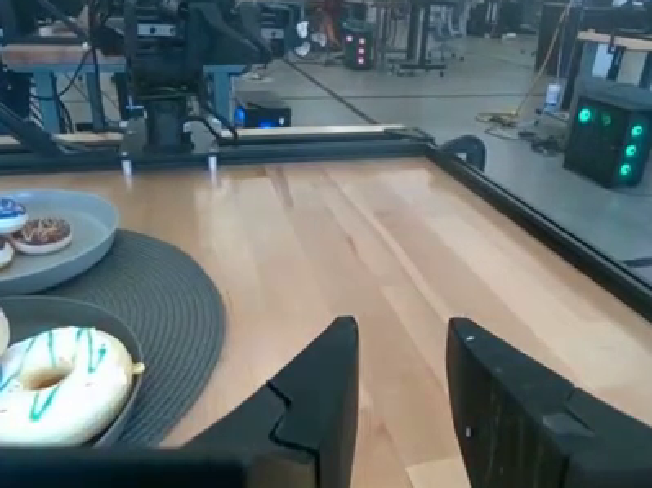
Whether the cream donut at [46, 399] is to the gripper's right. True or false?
false
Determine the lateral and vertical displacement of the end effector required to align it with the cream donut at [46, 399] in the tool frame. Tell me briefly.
Move the gripper 6.3 in left and 3.8 in down.
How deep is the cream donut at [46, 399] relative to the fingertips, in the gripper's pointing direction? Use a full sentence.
The cream donut at [46, 399] lies ahead of the gripper tips, along the gripper axis, by 4.8 in.
